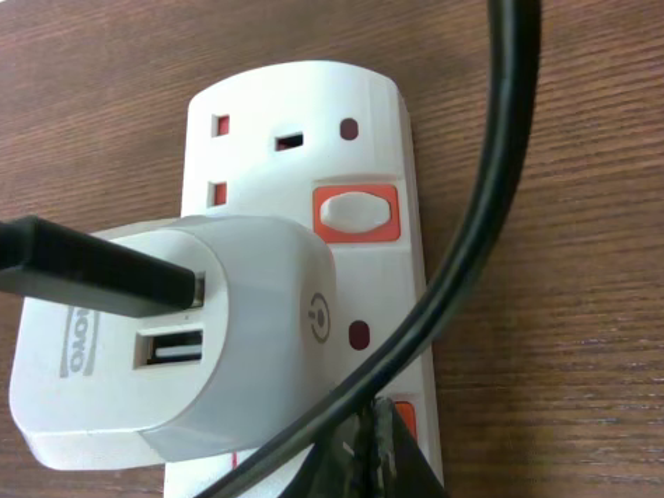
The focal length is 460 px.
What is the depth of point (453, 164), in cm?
14.2
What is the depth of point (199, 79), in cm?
18.7
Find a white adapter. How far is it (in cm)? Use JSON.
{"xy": [129, 385], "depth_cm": 7.9}
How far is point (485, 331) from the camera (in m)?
0.126
